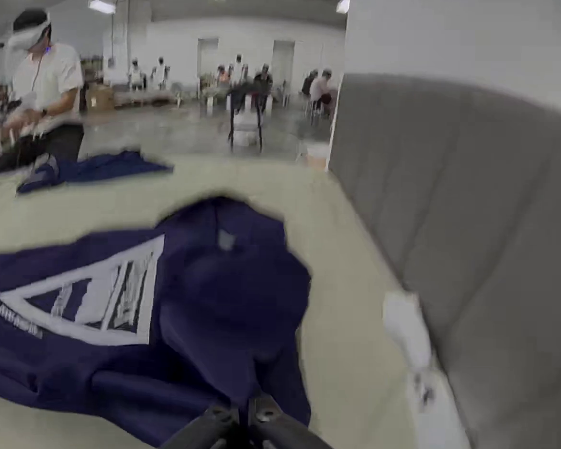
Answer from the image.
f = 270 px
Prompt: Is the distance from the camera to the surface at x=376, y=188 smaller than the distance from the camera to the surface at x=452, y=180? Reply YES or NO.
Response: NO

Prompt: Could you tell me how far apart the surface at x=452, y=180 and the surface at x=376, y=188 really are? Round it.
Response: about 0.24 meters

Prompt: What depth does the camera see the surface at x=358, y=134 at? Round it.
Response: about 0.71 meters

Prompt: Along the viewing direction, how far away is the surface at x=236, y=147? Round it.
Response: about 3.05 meters

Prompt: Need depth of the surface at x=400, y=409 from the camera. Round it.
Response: about 0.26 meters

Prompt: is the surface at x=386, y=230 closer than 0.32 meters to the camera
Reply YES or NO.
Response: NO

